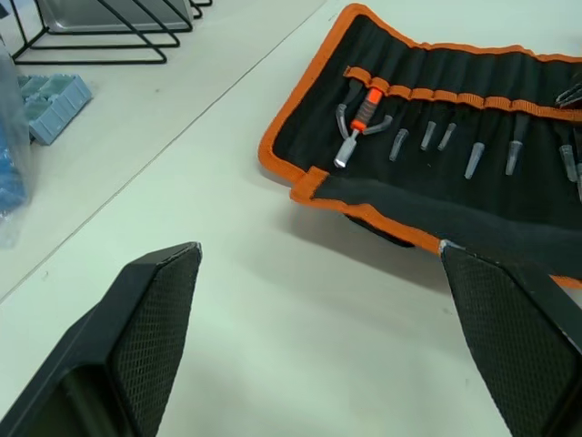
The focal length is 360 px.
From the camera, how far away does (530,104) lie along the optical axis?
8.56 inches

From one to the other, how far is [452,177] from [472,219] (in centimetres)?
3.7

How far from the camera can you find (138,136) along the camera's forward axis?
0.277m

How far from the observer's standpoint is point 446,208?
177 millimetres

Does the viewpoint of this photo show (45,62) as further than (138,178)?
Yes

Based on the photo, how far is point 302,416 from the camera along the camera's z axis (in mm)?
142

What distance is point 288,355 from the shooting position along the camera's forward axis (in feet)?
0.515

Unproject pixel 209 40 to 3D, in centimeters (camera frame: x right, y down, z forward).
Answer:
(-8.1, -17.4, 35.1)

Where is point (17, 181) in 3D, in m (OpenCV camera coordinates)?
(-0.186, -0.024, 0.240)

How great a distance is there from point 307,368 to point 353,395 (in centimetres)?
2.1

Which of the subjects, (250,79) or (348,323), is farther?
(250,79)

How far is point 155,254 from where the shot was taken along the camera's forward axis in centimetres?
8.3

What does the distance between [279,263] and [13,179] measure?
19.7cm

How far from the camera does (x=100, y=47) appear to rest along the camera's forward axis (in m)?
0.375

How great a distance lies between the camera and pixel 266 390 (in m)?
0.149

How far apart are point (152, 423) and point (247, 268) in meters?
0.118

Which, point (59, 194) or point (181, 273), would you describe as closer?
point (181, 273)

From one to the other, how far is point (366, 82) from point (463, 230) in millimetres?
130

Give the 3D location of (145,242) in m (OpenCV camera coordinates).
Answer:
(-0.086, 0.015, 0.210)

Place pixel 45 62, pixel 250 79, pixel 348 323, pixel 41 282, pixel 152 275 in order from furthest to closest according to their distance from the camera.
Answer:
pixel 45 62
pixel 250 79
pixel 41 282
pixel 348 323
pixel 152 275

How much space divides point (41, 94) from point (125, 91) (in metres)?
0.066

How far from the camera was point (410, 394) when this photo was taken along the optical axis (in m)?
0.139

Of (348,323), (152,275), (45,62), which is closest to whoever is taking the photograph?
(152,275)
